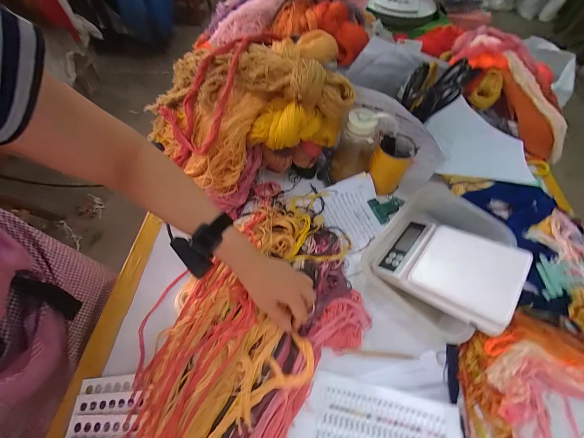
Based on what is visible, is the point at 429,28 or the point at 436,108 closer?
the point at 436,108

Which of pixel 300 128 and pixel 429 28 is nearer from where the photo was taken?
pixel 300 128

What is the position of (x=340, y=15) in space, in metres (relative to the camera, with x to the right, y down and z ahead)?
(0.101, -0.422, 0.553)

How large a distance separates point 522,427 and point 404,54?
64.8 centimetres

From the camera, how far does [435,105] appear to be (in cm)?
54.1

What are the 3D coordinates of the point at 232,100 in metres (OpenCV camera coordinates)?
(-0.118, -0.236, 0.533)

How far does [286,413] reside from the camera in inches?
15.28

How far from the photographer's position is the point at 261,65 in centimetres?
49.0

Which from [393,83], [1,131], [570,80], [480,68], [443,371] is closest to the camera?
[1,131]

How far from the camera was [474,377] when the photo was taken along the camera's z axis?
1.399 ft

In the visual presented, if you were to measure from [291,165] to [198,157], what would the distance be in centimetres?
20.6

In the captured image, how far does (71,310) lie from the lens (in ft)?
1.40

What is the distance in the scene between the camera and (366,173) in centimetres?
60.0

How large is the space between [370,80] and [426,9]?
1.573 feet

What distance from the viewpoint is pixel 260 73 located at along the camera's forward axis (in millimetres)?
491

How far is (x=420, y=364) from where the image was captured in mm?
449

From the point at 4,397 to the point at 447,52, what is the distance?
1.13 metres

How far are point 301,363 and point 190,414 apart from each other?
6.68 inches

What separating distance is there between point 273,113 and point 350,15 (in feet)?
0.92

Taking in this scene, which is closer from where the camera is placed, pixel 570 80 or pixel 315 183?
pixel 315 183

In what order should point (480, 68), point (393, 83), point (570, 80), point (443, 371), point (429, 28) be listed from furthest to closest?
point (570, 80), point (429, 28), point (480, 68), point (393, 83), point (443, 371)

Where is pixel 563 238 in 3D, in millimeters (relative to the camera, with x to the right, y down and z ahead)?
(562, 41, 553)

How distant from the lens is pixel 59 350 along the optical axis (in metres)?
0.42
